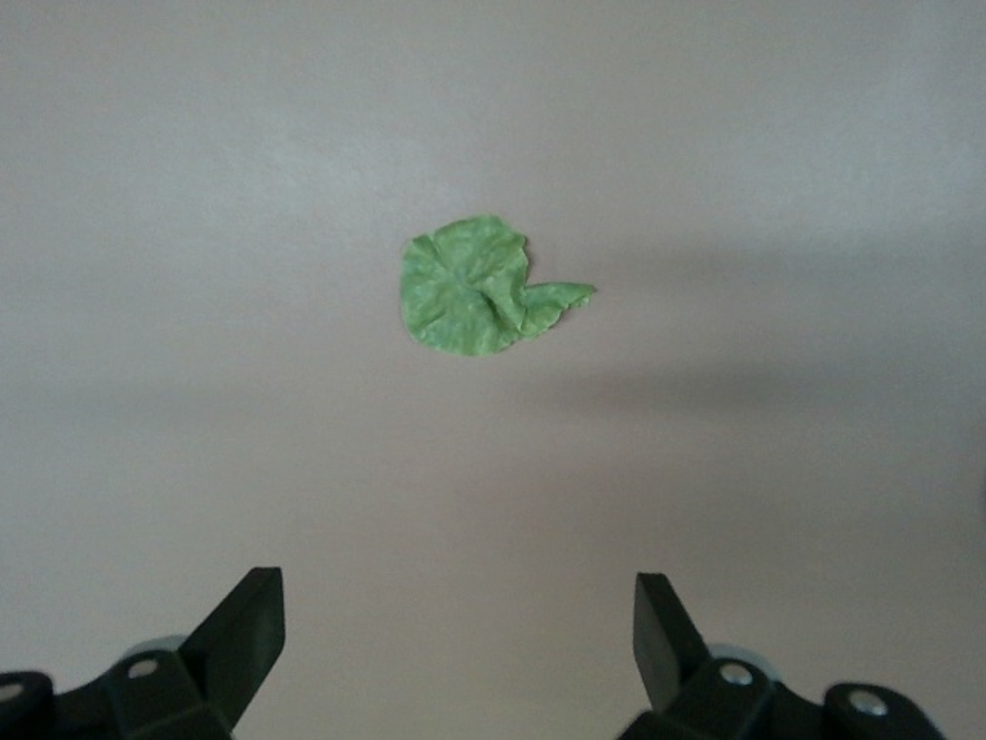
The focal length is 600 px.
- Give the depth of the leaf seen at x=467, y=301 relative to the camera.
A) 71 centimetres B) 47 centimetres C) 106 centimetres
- B) 47 centimetres
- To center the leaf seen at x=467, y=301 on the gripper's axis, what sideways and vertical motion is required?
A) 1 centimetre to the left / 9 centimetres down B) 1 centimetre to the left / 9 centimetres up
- B) 1 centimetre to the left / 9 centimetres up
